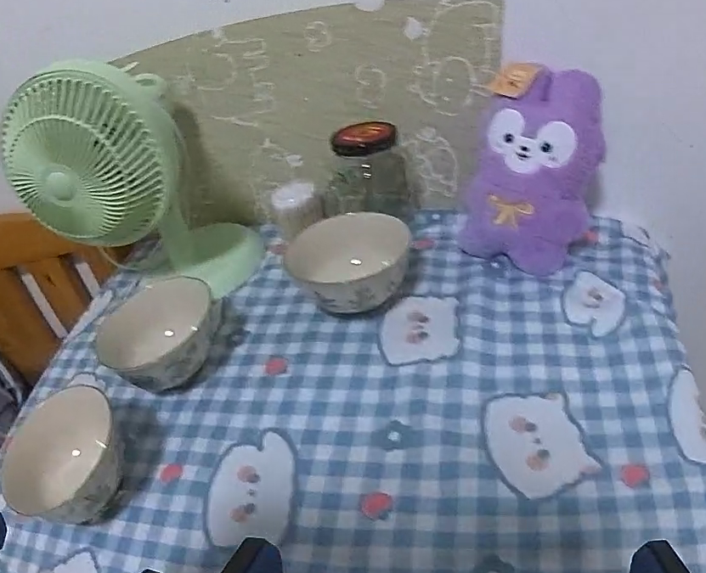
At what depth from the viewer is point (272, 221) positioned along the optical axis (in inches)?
28.46

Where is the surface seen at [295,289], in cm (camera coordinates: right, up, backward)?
(-6.5, -0.2, -58.8)

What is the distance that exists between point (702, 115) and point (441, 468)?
497mm

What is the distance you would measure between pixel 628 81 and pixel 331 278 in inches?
15.43

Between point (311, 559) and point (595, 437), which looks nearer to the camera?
point (311, 559)

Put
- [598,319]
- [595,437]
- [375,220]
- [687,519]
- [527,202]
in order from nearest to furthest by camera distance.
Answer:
[687,519] < [595,437] < [598,319] < [527,202] < [375,220]

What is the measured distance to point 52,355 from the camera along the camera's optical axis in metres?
0.973

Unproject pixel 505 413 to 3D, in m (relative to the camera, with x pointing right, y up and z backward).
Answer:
(0.121, -0.101, -0.396)

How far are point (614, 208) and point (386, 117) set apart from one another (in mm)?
300

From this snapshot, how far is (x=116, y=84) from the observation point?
0.404m

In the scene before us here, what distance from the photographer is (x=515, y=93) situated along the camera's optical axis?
0.499 metres

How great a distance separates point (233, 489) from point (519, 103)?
45.0cm

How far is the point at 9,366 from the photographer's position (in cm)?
100.4

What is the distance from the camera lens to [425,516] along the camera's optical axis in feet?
1.104

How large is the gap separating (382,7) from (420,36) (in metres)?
0.055

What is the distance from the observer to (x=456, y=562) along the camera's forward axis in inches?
11.92

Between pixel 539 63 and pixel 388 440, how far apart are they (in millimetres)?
426

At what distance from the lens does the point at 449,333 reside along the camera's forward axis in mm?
478

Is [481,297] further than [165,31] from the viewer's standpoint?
No

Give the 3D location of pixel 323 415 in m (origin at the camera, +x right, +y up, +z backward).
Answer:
(-0.026, -0.107, -0.432)

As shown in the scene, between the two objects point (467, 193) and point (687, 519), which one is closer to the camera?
point (687, 519)

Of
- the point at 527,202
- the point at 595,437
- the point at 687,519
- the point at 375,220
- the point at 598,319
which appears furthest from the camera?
the point at 375,220

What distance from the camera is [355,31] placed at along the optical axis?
1.781 ft
